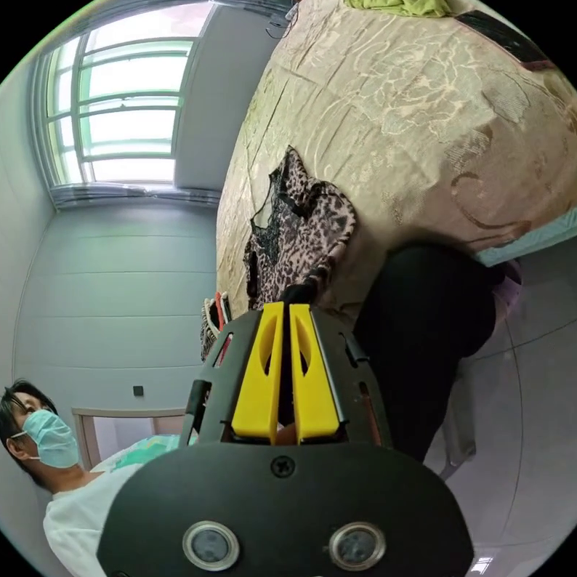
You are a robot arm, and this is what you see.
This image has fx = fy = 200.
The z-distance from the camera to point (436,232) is 9.5 inches.
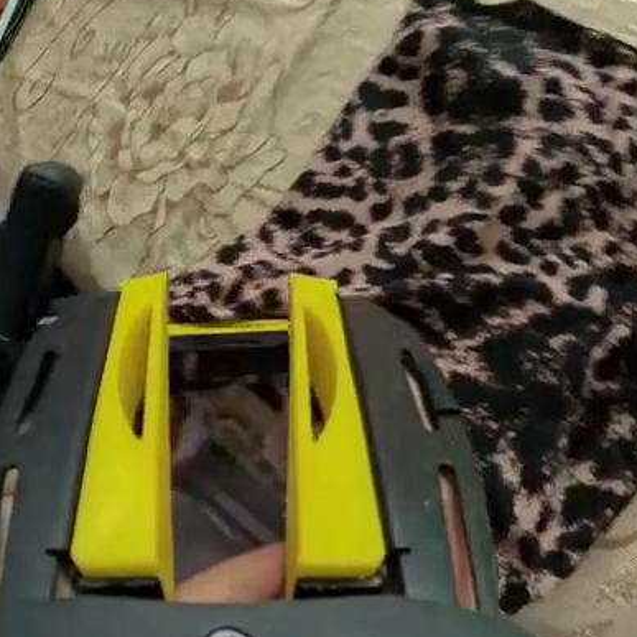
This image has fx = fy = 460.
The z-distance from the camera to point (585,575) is 10.5 inches.
